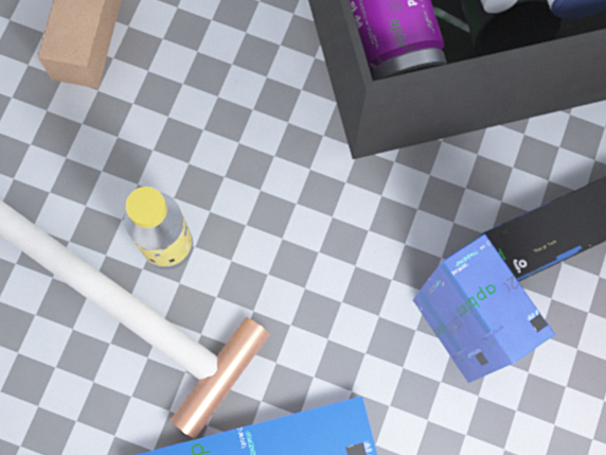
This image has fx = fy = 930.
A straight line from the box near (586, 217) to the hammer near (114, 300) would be forty-three centimetres long.
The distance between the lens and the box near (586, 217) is eighty-three centimetres.
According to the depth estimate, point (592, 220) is eighty-three centimetres from the camera.
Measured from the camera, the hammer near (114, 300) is eighty-two centimetres away.
